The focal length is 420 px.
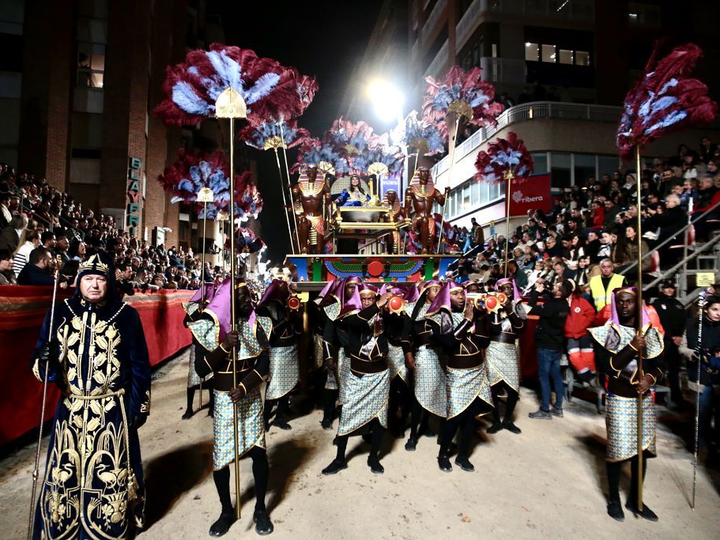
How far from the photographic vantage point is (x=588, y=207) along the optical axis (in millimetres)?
12558

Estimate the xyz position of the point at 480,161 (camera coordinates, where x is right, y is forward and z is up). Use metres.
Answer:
(2.41, 8.52, 2.19)

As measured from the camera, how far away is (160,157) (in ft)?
80.1

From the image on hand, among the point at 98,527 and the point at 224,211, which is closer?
the point at 98,527

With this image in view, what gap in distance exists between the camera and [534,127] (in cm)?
1700

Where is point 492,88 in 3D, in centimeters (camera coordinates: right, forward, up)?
(294, 938, 402)

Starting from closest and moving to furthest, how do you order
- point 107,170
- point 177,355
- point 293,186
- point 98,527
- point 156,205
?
1. point 98,527
2. point 293,186
3. point 177,355
4. point 107,170
5. point 156,205

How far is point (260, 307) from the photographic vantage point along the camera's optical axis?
17.4 ft

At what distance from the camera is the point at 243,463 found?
4509mm

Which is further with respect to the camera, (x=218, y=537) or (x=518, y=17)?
(x=518, y=17)

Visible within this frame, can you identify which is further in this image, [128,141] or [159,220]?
[159,220]

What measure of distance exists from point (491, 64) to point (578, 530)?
21.2 meters

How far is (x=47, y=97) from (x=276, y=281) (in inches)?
772

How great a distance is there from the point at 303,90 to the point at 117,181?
51.8 feet

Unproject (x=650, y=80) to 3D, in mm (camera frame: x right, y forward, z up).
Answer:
(2747, 4048, 1795)

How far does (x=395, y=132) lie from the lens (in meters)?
11.1

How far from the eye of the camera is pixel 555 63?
20.9m

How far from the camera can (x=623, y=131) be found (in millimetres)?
4360

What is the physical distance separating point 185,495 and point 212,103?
401cm

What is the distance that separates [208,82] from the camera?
4458mm

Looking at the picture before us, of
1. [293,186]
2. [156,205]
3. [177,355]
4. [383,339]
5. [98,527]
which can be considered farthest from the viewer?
[156,205]

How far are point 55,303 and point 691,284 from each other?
10705 millimetres

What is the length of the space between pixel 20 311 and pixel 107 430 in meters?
2.47
